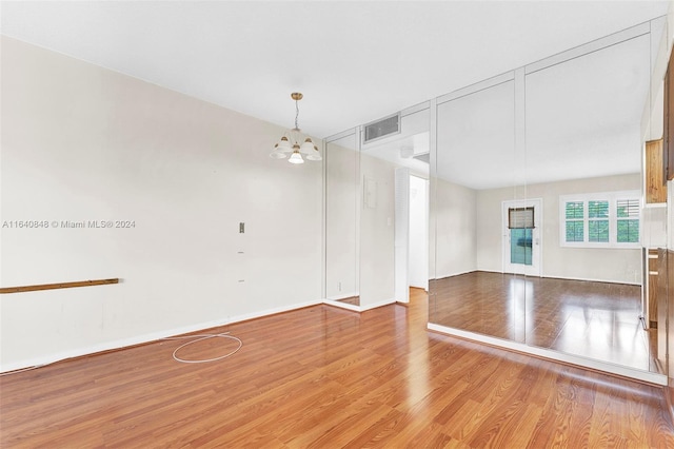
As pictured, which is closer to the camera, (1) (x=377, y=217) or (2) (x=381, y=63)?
(2) (x=381, y=63)

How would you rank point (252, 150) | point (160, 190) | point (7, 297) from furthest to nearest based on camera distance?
1. point (252, 150)
2. point (160, 190)
3. point (7, 297)

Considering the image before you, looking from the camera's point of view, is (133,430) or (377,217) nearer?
(133,430)

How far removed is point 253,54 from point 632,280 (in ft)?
12.4

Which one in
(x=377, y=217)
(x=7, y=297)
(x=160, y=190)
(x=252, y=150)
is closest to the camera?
(x=7, y=297)

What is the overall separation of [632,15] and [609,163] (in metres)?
1.11

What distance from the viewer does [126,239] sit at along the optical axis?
10.1 ft

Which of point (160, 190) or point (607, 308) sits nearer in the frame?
point (607, 308)

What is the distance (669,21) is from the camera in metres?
2.16

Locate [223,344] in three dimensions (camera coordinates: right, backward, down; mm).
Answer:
(-1219, -3209, 1287)

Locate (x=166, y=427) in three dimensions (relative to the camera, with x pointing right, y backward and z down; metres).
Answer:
(-1.05, -1.83, 1.25)

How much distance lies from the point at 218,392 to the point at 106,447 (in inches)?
27.5

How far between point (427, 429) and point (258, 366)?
1.53 m

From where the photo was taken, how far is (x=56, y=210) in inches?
106

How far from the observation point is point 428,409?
2.01 meters

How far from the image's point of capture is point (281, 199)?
4.49 metres

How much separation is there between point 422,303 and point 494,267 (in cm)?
202

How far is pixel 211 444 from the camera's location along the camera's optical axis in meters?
1.69

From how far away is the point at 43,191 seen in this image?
2.64m

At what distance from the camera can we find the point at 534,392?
7.27ft

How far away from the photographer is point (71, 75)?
9.17ft

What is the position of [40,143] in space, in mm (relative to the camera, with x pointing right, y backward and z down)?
(-2616, -2631, -711)

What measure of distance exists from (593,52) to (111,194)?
465 centimetres
